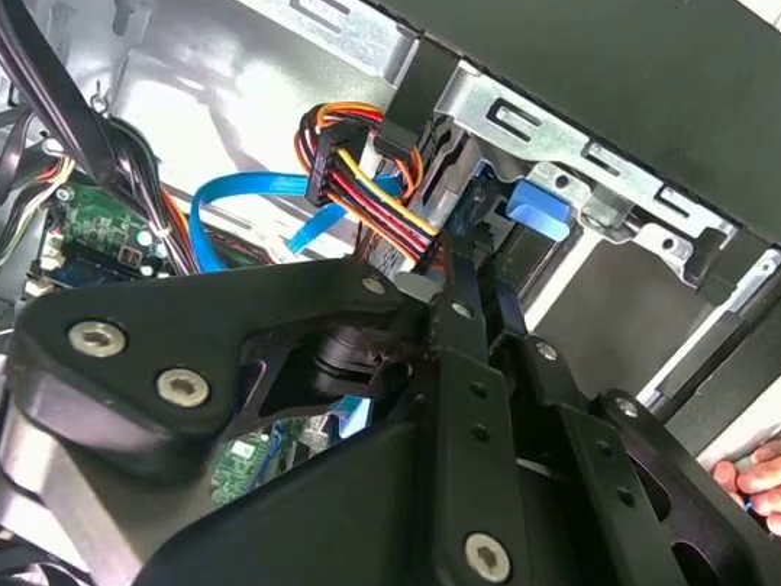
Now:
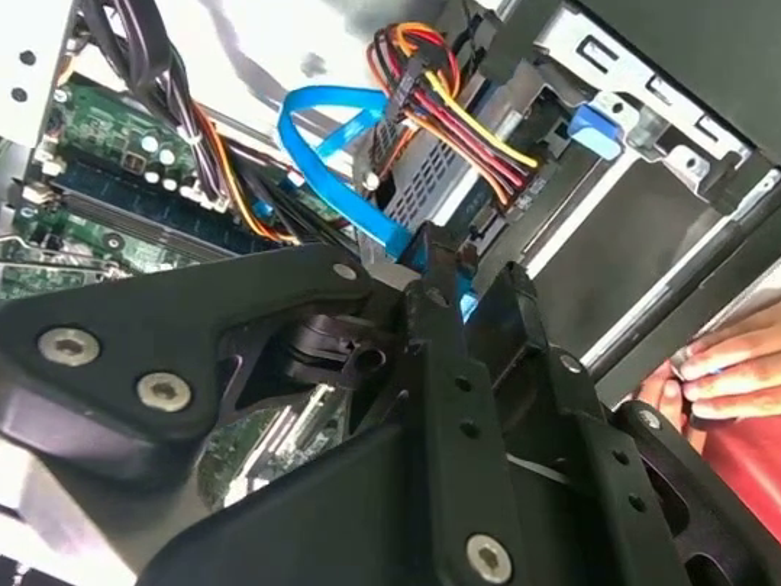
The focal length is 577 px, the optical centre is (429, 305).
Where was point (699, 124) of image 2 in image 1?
[660, 196]
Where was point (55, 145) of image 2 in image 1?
[61, 241]
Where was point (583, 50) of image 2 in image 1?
[495, 115]
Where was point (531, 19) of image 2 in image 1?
[425, 83]
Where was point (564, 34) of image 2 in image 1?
[469, 99]
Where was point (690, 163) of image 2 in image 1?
[666, 243]
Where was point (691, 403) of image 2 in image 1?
[765, 518]
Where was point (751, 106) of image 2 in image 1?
[720, 172]
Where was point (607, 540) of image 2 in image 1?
on the gripper
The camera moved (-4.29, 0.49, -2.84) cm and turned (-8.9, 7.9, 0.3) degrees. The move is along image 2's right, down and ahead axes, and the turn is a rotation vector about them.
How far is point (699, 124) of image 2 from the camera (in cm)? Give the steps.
Match in image 1: (660, 196)
Lens distortion: small
With the camera's turn undone = (660, 196) rotated by (8.9, -7.9, -0.3) degrees = (579, 106)
Parallax in x = 579 − 699 = -120 px
Pixels from centre = 579 − 429 = 150 px
Depth = (focal length × move right − pixels from centre × move ahead) / parallax = (577 × (-4.29) − 150 × (-2.84)) / (-120) = (-2475.33 − (-426)) / (-120) = -2049.33 / (-120) = 17.1 cm
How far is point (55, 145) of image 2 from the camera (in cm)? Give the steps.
Match in image 1: (61, 241)
Lens distortion: small
With the camera's turn undone = (61, 241) rotated by (8.9, -7.9, -0.3) degrees = (-78, 138)
Parallax in x = -78 − 55 = -133 px
Pixels from centre = -78 − 429 = -507 px
Depth = (focal length × move right − pixels from centre × move ahead) / parallax = (577 × (-4.29) − (-507) × (-2.84)) / (-133) = (-2475.33 − 1439.88) / (-133) = -3915.21 / (-133) = 29.4 cm
